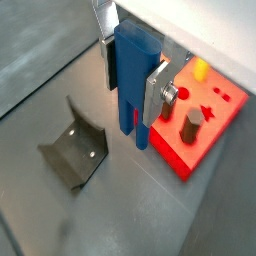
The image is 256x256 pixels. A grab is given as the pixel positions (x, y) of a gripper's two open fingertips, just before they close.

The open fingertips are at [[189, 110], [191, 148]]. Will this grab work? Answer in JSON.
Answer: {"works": true}

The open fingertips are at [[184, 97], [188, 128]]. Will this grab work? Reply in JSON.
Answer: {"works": false, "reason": "finger_hits_object"}

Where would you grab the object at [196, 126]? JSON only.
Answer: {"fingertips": [[177, 121], [203, 136]]}

